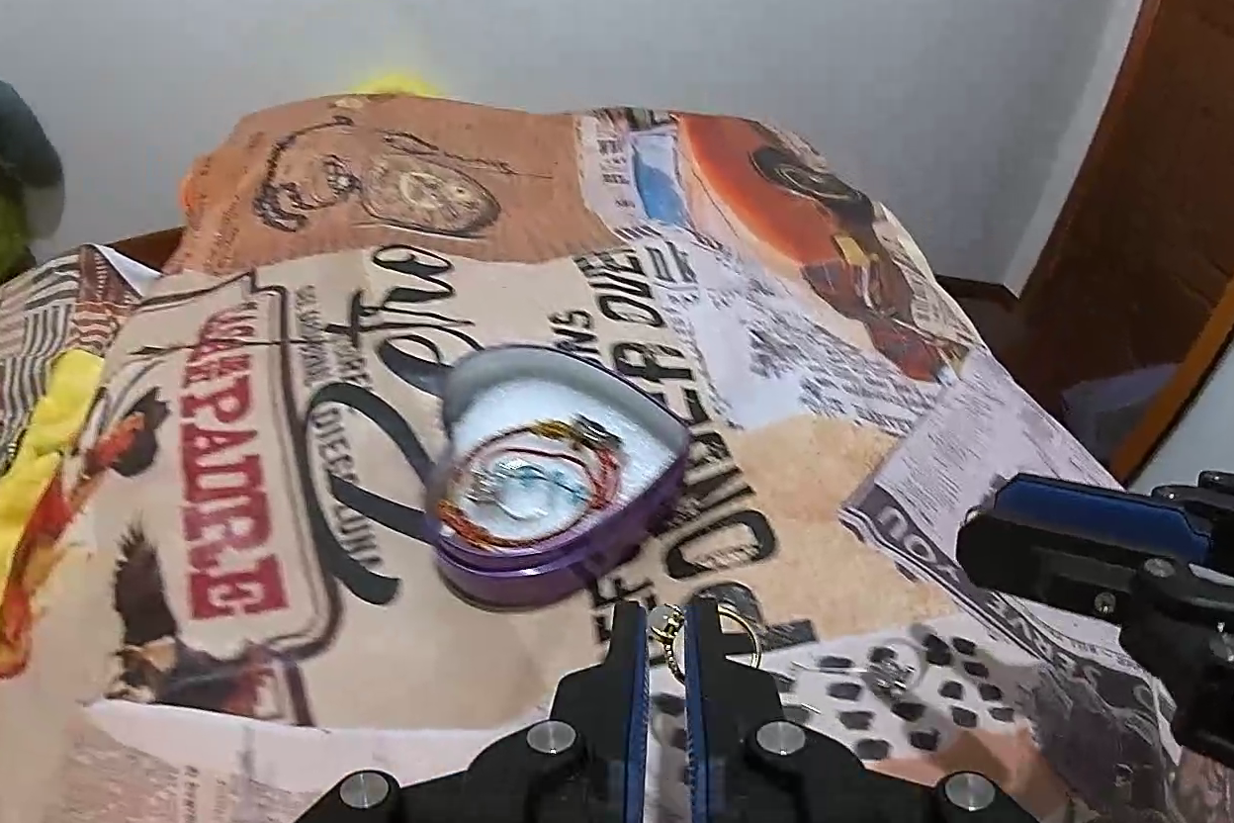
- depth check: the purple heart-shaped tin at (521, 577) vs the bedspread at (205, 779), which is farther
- The purple heart-shaped tin.
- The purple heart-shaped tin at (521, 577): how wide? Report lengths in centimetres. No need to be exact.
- 9 centimetres.
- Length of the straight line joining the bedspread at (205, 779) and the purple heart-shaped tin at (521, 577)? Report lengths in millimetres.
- 129 millimetres.
